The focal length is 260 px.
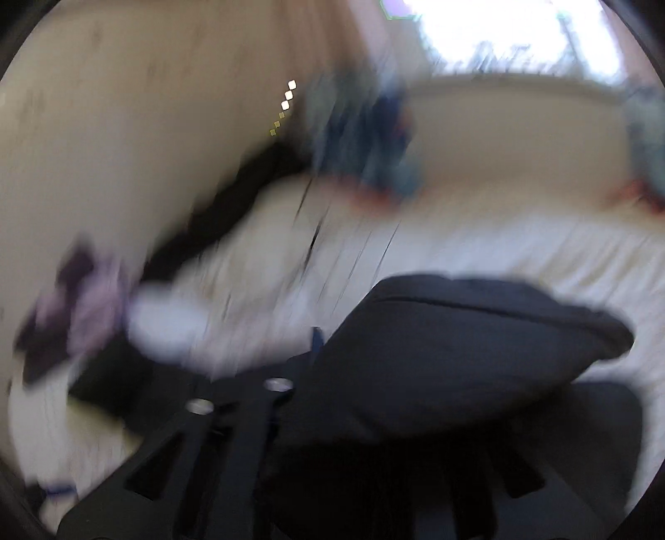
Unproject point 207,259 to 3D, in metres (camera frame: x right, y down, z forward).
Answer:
(-0.311, -0.026, 0.583)

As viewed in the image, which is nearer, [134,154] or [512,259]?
[512,259]

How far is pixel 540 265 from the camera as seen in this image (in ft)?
1.08

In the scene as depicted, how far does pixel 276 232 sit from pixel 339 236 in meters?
0.15

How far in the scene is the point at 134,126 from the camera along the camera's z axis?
1.851 ft

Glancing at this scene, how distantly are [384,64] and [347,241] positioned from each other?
468mm

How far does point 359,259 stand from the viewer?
1.699 ft

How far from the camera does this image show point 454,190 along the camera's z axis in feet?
2.12

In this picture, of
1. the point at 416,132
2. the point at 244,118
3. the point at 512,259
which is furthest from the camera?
the point at 244,118

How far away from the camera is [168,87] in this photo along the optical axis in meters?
0.62

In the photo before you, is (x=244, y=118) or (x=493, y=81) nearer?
(x=493, y=81)

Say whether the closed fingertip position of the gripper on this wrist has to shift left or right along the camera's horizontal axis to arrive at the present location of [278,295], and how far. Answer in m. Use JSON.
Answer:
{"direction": "left", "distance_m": 0.111}

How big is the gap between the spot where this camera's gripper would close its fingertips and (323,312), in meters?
0.34

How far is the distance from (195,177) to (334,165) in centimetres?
53.1

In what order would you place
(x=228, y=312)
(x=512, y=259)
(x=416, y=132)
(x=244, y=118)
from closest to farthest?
(x=512, y=259) < (x=228, y=312) < (x=416, y=132) < (x=244, y=118)

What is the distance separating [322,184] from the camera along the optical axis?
2.298 ft

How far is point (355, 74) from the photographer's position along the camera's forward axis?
529 millimetres

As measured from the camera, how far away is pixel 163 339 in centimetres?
39.5

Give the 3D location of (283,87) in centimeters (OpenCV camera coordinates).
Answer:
(-17.7, -66.7, 74.7)

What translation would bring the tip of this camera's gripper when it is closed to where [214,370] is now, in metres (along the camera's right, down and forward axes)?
(-0.196, 0.130, 0.239)

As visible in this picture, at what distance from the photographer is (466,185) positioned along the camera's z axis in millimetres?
638

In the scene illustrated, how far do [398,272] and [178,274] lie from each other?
1.661 feet

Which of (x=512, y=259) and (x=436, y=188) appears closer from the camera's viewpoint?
(x=512, y=259)

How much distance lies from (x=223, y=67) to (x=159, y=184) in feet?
1.92

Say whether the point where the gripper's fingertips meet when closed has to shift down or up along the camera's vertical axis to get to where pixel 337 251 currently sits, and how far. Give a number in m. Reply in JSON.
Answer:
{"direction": "up", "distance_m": 0.078}

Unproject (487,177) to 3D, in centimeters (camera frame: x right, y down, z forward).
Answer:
(44.6, -26.5, 60.2)

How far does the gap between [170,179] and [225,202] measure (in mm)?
333
